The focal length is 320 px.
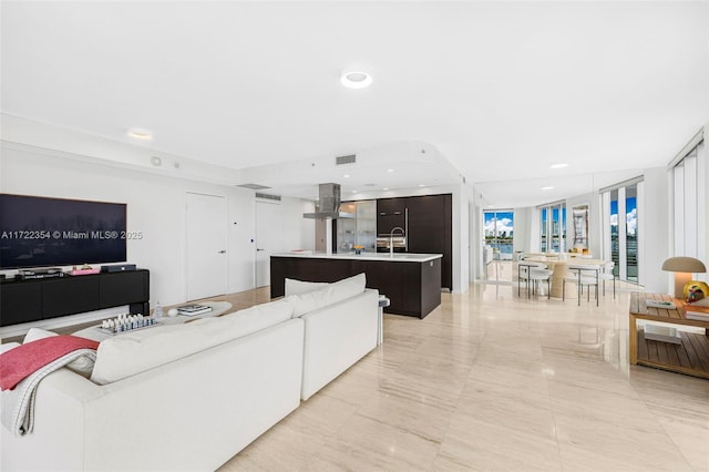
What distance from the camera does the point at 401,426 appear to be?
2.12 m

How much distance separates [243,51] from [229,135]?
2.17m

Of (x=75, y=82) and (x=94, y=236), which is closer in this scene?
(x=75, y=82)

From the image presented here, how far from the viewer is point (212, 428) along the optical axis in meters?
1.64

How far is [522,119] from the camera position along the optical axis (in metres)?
3.50

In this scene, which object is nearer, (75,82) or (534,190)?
(75,82)

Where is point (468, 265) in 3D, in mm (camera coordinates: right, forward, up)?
(2755, 7672, -712)

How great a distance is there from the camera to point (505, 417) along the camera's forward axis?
2.23 m

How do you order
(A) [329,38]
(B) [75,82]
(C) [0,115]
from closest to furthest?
(A) [329,38] < (B) [75,82] < (C) [0,115]

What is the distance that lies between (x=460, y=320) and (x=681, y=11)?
3843 millimetres

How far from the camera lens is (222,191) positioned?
6531mm

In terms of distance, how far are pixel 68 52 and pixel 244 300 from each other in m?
4.54

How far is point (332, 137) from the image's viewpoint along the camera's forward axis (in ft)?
13.9

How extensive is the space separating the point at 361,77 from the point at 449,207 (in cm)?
485

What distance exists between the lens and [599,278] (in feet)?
19.8

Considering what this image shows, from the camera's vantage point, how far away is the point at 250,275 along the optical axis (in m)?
7.25

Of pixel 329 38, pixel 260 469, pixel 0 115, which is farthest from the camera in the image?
pixel 0 115

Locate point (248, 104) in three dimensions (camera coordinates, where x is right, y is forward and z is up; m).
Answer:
(-1.07, 3.21, 1.33)

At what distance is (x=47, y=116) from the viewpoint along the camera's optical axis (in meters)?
3.54

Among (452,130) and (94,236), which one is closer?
(452,130)

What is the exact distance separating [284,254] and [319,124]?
3431mm

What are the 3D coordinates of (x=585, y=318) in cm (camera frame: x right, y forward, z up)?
(347, 475, -124)

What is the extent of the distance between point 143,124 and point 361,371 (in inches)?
148
